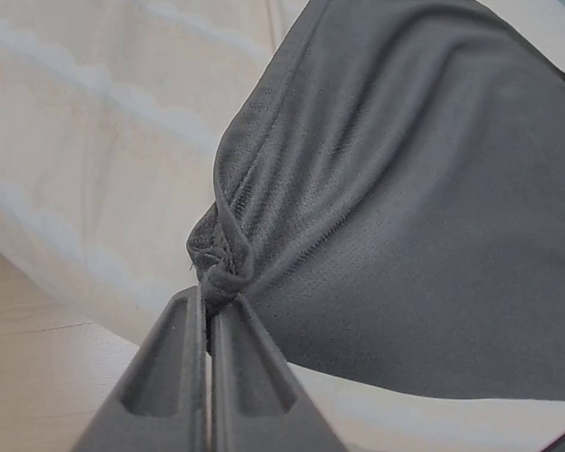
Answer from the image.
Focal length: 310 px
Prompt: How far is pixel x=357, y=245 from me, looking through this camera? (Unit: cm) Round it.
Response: approx. 14 centimetres

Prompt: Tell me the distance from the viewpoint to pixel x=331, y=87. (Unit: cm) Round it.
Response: approx. 17 centimetres

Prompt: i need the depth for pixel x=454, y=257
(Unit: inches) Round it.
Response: approx. 6 inches

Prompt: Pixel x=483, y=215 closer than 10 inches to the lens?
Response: yep

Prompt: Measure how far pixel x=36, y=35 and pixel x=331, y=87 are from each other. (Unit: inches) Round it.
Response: approx. 7 inches

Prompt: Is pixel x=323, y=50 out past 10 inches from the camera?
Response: nope

